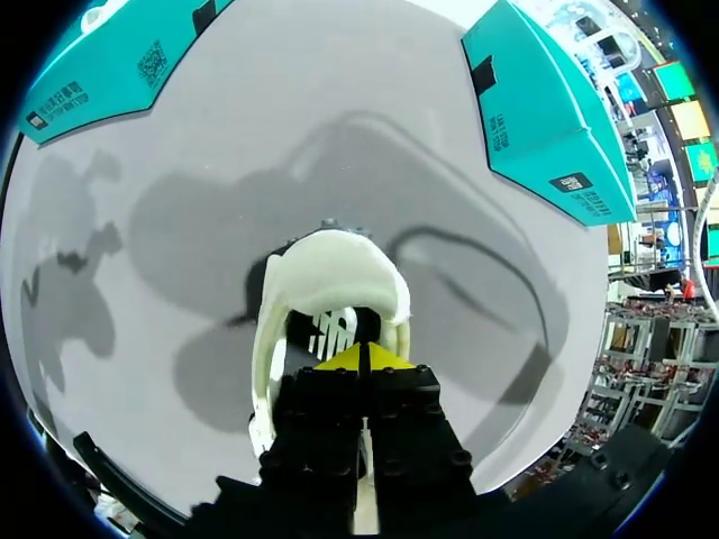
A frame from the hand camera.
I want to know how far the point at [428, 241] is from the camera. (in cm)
21.9 centimetres.
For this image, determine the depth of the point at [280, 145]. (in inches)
7.1 inches.
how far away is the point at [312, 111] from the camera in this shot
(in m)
0.190 metres.
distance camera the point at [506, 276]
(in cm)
25.1 centimetres.
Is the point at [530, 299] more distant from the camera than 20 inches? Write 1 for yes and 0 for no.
0
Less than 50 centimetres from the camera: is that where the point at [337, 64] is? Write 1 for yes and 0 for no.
1
